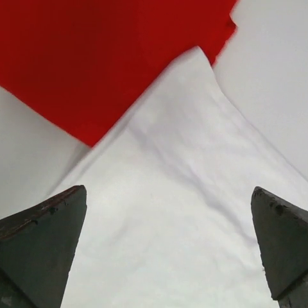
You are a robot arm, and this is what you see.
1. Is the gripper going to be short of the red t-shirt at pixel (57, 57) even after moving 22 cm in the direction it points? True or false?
false
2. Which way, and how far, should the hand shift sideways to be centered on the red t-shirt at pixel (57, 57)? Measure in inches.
3.7 in to the left
